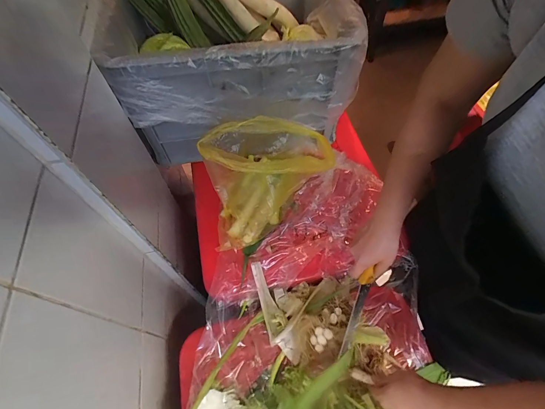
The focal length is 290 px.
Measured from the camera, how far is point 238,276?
620mm

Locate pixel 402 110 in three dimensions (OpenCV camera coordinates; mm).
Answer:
(950, -690, 2118)

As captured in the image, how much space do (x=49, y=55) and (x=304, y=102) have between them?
450 millimetres

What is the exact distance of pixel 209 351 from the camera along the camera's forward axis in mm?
563

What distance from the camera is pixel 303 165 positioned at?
622 mm

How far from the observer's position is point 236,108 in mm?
621

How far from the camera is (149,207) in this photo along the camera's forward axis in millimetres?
857

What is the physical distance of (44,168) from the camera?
0.37 m

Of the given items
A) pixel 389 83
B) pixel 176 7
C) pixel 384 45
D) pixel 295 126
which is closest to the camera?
pixel 295 126

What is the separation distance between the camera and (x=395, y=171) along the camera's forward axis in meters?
0.46

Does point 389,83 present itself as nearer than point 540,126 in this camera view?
No

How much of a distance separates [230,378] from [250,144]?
47.7 cm

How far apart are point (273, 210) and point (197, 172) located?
301mm

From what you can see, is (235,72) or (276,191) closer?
(235,72)

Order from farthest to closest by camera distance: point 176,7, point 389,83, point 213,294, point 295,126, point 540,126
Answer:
point 389,83
point 176,7
point 295,126
point 213,294
point 540,126

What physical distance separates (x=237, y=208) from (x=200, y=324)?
2.052ft

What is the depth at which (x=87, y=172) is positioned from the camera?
26.73 inches

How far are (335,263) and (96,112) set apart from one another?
57.3 cm

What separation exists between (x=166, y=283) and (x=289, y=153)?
0.46 metres

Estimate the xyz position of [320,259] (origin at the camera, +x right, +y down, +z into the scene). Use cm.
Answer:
(10.5, 12.1, 63.9)

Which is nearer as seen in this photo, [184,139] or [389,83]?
[184,139]

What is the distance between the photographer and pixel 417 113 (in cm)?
40.0

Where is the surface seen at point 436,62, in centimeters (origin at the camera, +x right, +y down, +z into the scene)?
(20.4, -17.6, 35.9)
